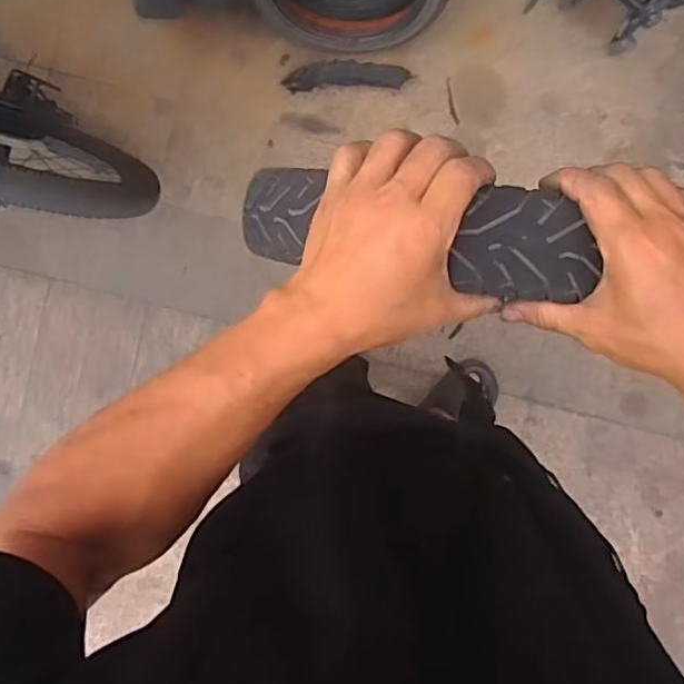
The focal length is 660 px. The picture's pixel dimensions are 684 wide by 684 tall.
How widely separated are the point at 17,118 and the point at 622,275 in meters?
0.964

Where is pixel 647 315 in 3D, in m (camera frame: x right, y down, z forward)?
(0.159, -0.015, 0.338)

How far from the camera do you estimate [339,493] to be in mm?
379

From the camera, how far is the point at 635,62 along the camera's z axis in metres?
1.207

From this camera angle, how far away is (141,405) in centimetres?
35.8

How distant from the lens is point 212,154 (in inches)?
50.32

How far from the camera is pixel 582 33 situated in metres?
1.219

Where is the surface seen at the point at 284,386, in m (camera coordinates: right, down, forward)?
(-0.030, 0.022, 0.355)

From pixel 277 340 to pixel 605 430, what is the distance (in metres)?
1.118

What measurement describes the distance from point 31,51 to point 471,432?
1.204 m

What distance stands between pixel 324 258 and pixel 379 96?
976 mm

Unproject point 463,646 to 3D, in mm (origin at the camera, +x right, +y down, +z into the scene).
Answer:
(48, 118, 264)

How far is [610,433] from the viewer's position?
1305 mm

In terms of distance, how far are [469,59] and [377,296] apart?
1050 mm

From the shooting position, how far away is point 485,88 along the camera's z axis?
1236mm

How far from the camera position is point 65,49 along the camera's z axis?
127.5 cm

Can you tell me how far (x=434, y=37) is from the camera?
121.2 cm

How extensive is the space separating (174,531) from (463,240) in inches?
9.00
